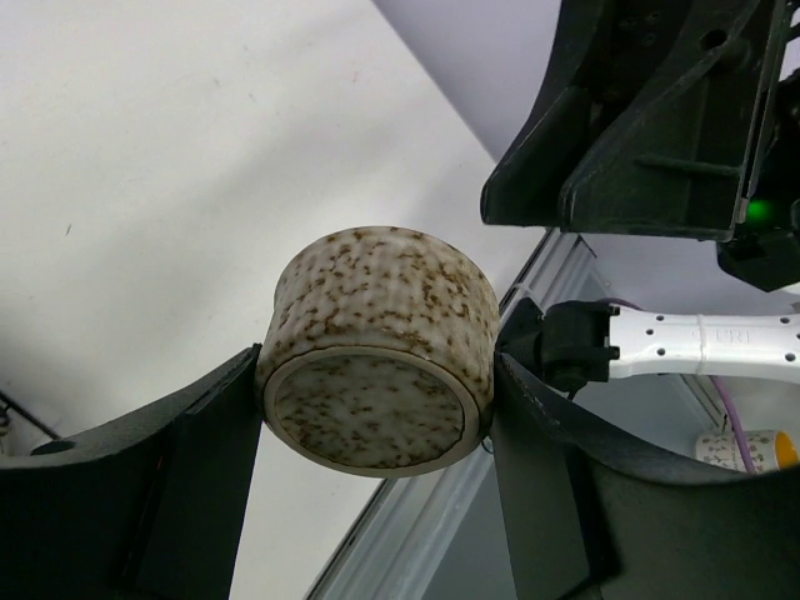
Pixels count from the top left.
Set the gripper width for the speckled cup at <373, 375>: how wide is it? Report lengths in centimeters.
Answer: 5.7 centimeters
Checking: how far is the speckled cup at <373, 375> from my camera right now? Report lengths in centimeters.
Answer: 11.8 centimeters
